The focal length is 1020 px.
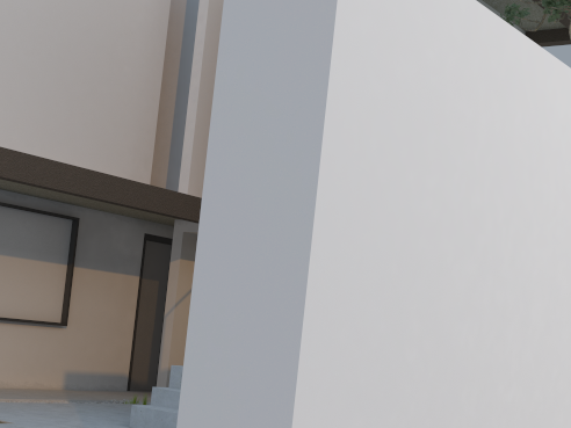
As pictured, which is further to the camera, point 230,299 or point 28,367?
point 28,367

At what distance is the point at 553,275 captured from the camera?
4.70m

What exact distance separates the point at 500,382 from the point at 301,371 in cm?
143

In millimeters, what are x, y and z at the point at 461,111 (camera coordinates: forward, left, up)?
(3971, -678, 392)

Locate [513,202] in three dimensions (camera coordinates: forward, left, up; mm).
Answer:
(4354, -972, 49)

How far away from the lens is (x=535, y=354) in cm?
457

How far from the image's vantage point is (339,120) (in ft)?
10.9

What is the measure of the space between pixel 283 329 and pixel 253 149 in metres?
0.62

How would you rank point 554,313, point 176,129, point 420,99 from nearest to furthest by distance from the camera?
point 420,99 < point 554,313 < point 176,129

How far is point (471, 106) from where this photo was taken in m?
4.03

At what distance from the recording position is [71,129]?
40.1ft

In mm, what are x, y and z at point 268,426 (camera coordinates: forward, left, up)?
(3207, 54, -672)

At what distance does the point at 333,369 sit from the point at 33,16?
9.38m

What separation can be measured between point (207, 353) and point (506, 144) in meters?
1.66

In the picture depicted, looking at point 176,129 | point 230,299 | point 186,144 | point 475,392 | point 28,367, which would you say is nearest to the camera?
point 230,299

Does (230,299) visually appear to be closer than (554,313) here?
Yes

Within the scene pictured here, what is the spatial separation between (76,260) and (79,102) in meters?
1.86

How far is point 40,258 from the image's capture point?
38.8 ft

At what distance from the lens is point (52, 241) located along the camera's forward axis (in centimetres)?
1199

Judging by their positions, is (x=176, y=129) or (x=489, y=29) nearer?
(x=489, y=29)

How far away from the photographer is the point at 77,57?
12293mm

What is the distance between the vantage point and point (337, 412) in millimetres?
3344

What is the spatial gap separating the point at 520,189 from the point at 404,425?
127 cm
